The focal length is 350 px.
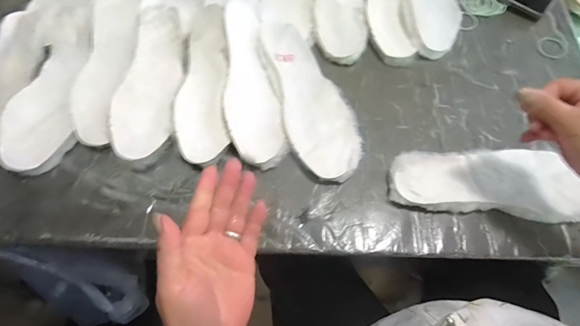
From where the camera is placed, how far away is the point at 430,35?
54.0 cm

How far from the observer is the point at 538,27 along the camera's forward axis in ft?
1.84

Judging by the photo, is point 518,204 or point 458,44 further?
point 458,44

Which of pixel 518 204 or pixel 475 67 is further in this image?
pixel 475 67

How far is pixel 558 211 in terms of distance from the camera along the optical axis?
16.75 inches

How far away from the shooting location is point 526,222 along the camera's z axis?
1.406ft

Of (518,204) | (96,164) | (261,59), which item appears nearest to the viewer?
(518,204)

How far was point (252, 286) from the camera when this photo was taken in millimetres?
323

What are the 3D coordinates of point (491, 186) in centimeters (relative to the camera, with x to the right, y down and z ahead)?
(26.1, 3.0, 44.5)

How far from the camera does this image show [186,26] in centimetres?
56.5

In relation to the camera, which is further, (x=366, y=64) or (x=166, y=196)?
(x=366, y=64)

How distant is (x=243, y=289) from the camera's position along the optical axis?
0.32 m

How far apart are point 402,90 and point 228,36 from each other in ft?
0.92

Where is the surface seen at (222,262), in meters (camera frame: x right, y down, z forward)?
(-0.059, 0.088, 0.314)

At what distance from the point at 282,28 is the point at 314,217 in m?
0.30

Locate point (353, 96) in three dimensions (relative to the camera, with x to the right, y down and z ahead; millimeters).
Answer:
(97, -102, 531)

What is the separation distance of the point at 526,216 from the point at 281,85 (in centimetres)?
36.6

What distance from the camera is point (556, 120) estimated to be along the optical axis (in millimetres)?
327

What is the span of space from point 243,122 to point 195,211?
19.8 cm

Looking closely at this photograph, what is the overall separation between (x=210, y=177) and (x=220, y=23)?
0.32 m

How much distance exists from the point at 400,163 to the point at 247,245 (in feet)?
0.77

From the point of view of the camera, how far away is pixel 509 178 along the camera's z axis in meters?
0.45

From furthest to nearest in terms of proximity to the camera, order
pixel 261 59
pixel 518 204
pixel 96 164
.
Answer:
1. pixel 261 59
2. pixel 96 164
3. pixel 518 204
